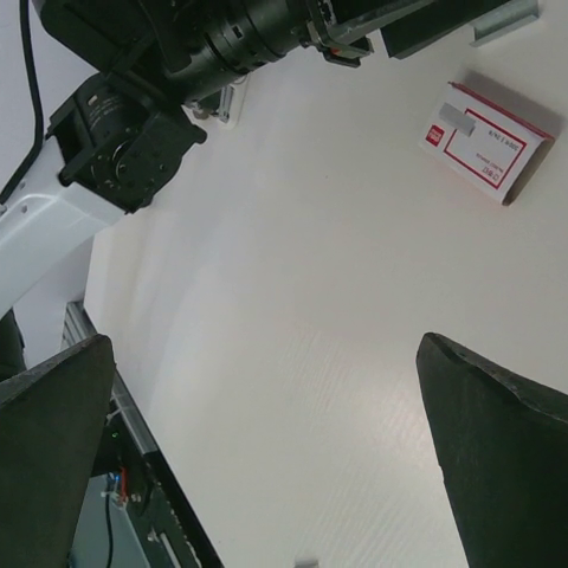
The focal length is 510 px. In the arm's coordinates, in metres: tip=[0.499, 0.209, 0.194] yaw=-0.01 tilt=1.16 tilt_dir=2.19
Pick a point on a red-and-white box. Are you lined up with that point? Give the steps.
Red-and-white box: at (490, 144)
Going straight down, the gripper lands at: (553, 304)
Offset right in the picture: about -0.030 m
Offset up in the picture: about 0.085 m
Picture right, in the arm's axes = (cos(yaw), sin(yaw)) = (cos(-0.01), sin(-0.01)) = (1.000, -0.010)
Picture up, in the arm's axes = (-sin(yaw), cos(yaw)) = (0.010, 1.000)
Move = offset right * picture right + offset up * picture up = -0.030 * (1.000, -0.010) + 0.085 * (0.010, 1.000) = (-0.029, 0.085) m
New position = tip + move = (0.499, 0.209) + (-0.029, 0.085) = (0.470, 0.294) m
Length of the move = sqrt((-0.029)^2 + 0.085^2) = 0.090 m
Lined up (within 0.02 m)? 0.090 >= 0.02, so no
